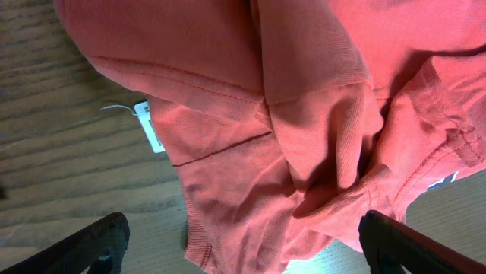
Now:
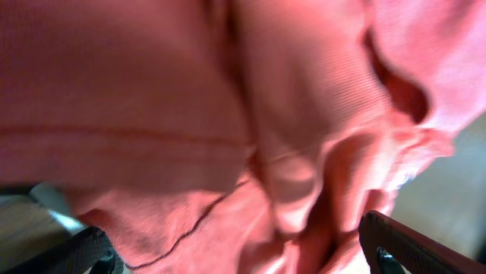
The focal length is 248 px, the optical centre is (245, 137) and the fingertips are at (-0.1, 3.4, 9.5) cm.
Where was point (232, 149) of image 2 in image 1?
[247, 94]
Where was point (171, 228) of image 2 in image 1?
[204, 145]
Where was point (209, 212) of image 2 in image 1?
[235, 146]
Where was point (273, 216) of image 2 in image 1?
[287, 166]
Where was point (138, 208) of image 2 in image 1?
[187, 127]
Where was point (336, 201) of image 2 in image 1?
[336, 160]
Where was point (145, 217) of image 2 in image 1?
[190, 133]
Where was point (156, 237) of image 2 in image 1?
[194, 147]
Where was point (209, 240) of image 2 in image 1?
[231, 164]
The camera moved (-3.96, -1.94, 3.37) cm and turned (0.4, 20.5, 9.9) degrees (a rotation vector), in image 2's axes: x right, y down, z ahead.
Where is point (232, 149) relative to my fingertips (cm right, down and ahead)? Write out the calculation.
Same point in image 1: (247, 94)
Lens distortion: small
Corrected for the turn = (247, 94) rotated by (-0.4, -20.5, -9.9) degrees = (147, 101)
Parallax in x = 147 − 232 = -85 px
Pixels from centre = 147 − 245 = -98 px
Depth = (focal length × move right − pixels from centre × move ahead) ÷ parallax = (248 × (-3.96) − (-98) × 3.37) ÷ (-85) = (-982.08 − (-330.26)) ÷ (-85) = -651.82 ÷ (-85) = 7.7 cm
Right of the camera = (x − centre x) × depth ÷ focal length = (232 − 245) × 7.7 ÷ 248 = -0.4 cm
Down from the camera = (y − centre y) × depth ÷ focal length = (149 − 137) × 7.7 ÷ 248 = 0.4 cm
From the fingertips = (right, down, depth) − fingertips = (-0.4, 0.4, 7.7) − (-0.1, 3.4, 9.5) = (-0.3, -3.0, -1.8) cm
Would closing now pinch that exact spot? no
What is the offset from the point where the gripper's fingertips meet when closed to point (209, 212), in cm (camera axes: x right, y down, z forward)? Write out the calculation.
Same point in image 1: (235, 146)
Lens distortion: small
Corrected for the turn = (235, 146) rotated by (-0.4, -20.5, -9.9) degrees = (143, 158)
Parallax in x = 143 − 209 = -66 px
Pixels from centre = 143 − 245 = -102 px
Depth = (focal length × move right − pixels from centre × move ahead) ÷ parallax = (248 × (-3.96) − (-102) × 3.37) ÷ (-66) = (-982.08 − (-343.74)) ÷ (-66) = -638.34 ÷ (-66) = 9.7 cm
Right of the camera = (x − centre x) × depth ÷ focal length = (209 − 245) × 9.7 ÷ 248 = -1.4 cm
Down from the camera = (y − centre y) × depth ÷ focal length = (212 − 137) × 9.7 ÷ 248 = 2.9 cm
From the fingertips = (right, down, depth) − fingertips = (-1.4, 2.9, 9.7) − (-0.1, 3.4, 9.5) = (-1.3, -0.5, 0.2) cm
Would closing now pinch that exact spot? yes
